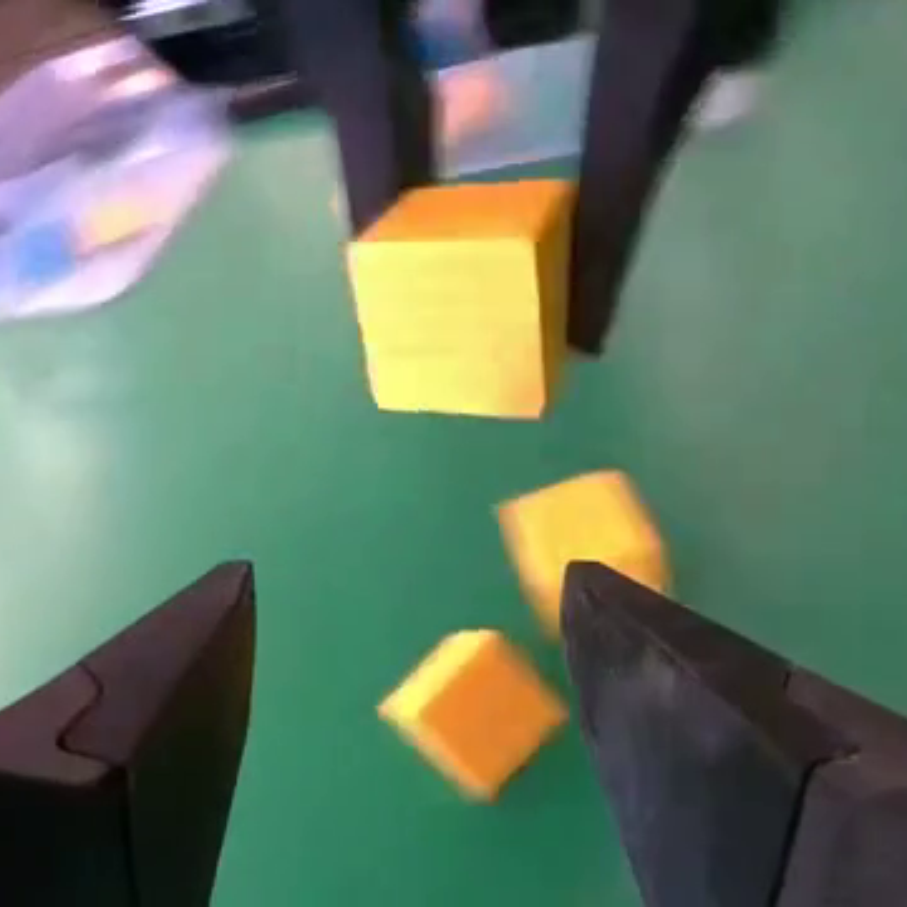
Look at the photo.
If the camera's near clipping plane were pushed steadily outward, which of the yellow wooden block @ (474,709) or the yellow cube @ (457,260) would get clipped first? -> the yellow cube
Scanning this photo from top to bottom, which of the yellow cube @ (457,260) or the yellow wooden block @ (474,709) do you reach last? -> the yellow wooden block
